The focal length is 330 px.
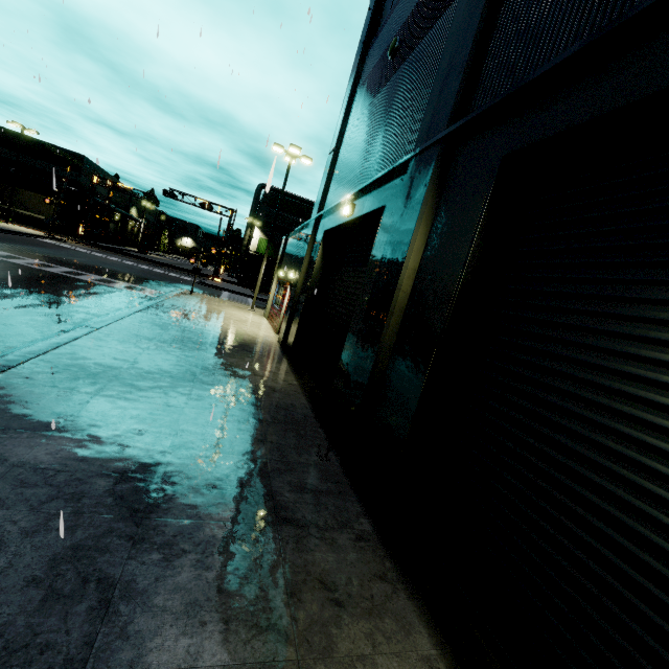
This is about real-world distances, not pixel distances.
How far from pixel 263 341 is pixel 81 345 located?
6.40 m

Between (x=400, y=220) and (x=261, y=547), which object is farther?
(x=400, y=220)

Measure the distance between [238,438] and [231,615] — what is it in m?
2.65

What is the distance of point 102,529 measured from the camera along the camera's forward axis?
110 inches

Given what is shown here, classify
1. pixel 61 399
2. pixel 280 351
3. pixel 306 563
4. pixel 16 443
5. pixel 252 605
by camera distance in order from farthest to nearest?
pixel 280 351, pixel 61 399, pixel 16 443, pixel 306 563, pixel 252 605

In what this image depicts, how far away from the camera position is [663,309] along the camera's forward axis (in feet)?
7.50

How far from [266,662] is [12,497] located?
2.51m

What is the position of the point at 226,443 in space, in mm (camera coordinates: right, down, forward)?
(-1515, 1529, 4684)

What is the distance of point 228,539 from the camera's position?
10.0 feet

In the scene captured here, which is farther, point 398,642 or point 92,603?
point 398,642

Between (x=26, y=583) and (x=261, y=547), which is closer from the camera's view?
(x=26, y=583)

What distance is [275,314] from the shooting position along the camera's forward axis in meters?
17.5

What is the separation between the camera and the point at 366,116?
378 inches

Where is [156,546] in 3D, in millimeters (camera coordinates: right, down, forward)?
(-1482, 1760, 2781)

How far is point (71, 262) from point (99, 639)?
25.3 m

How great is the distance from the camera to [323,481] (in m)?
4.45

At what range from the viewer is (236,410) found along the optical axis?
5879 millimetres

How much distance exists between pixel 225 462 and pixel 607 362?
161 inches

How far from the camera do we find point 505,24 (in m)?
4.23

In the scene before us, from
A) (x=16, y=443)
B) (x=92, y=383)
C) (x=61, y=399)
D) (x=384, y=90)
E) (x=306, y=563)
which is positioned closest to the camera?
(x=306, y=563)

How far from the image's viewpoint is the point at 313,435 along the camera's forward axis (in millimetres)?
5766

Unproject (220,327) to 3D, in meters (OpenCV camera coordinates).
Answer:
(-4.40, -0.26, 12.85)

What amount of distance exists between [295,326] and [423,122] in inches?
309
